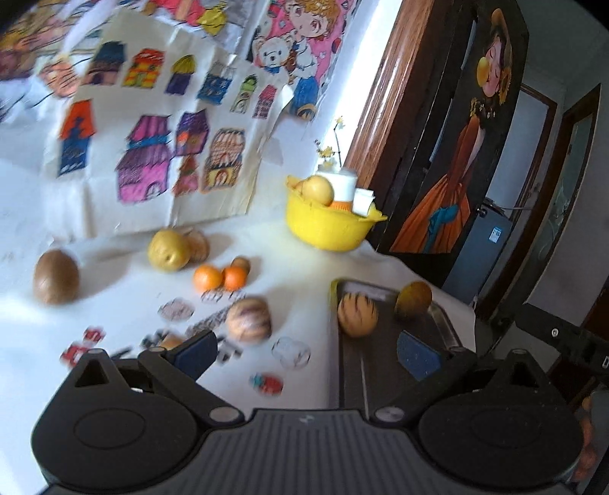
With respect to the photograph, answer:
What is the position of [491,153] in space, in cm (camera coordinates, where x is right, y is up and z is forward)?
(90.9, 54.9, 109.7)

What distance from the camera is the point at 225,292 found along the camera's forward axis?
1.134 ft

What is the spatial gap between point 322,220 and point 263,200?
14.2 centimetres

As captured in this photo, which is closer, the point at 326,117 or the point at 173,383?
the point at 173,383

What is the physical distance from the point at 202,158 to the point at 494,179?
2362mm

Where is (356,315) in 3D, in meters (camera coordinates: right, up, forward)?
(0.059, -0.061, 0.330)

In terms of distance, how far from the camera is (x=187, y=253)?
1.084ft

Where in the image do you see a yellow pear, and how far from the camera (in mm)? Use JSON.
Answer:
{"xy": [168, 250], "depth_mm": 308}

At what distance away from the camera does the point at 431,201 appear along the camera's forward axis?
969 mm

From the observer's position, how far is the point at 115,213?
0.918ft

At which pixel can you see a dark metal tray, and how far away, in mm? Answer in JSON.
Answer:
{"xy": [385, 366], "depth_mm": 313}

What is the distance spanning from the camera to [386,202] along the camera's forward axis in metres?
0.85

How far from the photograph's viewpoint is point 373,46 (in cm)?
51.4

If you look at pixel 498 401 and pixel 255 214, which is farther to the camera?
pixel 255 214

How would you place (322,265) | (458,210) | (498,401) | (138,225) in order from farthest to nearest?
(458,210)
(322,265)
(138,225)
(498,401)

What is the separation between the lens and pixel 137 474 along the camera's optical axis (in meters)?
0.04

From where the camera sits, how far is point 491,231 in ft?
5.30

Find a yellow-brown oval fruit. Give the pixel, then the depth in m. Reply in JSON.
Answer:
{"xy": [413, 298], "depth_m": 0.404}

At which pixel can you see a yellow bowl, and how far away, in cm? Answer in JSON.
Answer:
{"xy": [332, 225], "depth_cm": 50.2}

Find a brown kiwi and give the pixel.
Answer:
(55, 277)

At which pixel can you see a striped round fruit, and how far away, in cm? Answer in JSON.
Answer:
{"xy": [357, 315], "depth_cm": 33.0}

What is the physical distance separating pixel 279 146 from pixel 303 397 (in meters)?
0.45

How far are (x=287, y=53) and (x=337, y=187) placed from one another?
0.879 feet
